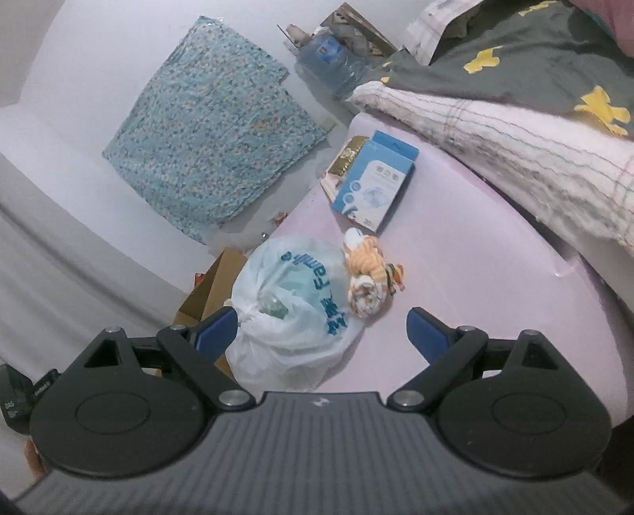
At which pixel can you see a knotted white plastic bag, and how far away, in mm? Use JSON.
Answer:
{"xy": [291, 306], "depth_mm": 351}

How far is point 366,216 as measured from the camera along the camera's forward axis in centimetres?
42.3

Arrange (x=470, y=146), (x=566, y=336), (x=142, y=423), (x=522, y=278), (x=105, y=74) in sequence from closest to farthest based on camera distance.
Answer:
(x=142, y=423), (x=566, y=336), (x=522, y=278), (x=470, y=146), (x=105, y=74)

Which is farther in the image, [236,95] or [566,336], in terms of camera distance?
[236,95]

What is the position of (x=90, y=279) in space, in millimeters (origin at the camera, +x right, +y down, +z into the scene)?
(-1549, 200, 1579)

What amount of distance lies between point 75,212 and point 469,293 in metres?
2.360

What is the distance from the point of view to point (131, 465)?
1.28 inches

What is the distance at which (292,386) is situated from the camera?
35.5 cm

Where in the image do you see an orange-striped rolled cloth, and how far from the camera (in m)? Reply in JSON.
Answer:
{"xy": [370, 283], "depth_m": 0.325}

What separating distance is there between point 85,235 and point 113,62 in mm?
1337

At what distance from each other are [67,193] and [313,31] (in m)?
2.095

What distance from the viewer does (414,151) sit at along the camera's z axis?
0.409 metres

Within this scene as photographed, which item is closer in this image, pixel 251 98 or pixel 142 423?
pixel 142 423

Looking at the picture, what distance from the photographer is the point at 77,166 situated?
177.4 cm

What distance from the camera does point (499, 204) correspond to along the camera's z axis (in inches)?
10.39

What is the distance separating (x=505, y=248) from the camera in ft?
0.775

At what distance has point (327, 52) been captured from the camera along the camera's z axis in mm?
1539

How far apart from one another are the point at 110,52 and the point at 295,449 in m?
2.669

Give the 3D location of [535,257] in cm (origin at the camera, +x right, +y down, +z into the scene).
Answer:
(18.2, 0.7, 20.4)
